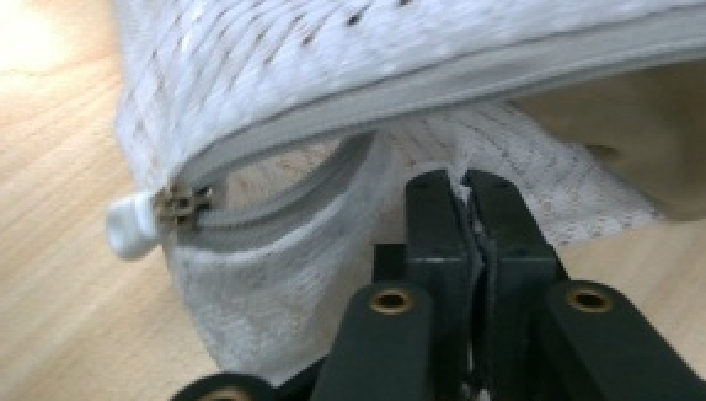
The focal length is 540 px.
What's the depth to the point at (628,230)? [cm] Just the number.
10.5
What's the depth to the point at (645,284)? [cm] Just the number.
9.9
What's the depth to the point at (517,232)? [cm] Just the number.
7.8
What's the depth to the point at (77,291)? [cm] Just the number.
12.1
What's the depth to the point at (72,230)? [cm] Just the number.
12.6
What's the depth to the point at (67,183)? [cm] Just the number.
13.0
